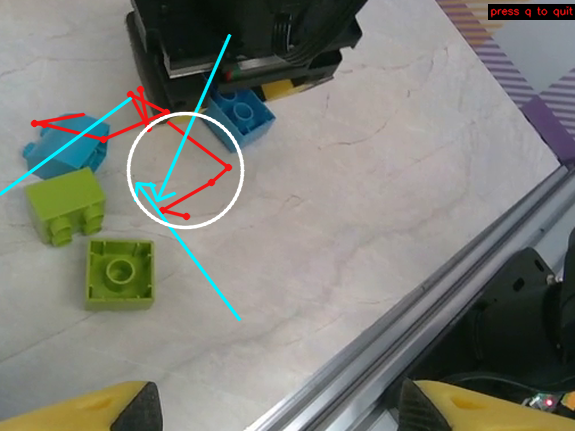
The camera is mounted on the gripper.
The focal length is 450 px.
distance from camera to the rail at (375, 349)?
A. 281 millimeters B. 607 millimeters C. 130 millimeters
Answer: A
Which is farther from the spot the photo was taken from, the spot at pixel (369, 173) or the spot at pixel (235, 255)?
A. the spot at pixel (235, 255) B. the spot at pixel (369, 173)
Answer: B
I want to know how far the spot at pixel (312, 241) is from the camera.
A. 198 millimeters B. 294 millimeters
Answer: B
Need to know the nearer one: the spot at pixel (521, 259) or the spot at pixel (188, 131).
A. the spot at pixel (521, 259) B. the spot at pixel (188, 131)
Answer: B
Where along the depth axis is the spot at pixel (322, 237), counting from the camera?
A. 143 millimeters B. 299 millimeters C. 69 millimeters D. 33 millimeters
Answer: B
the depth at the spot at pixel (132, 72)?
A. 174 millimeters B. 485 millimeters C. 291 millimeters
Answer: C
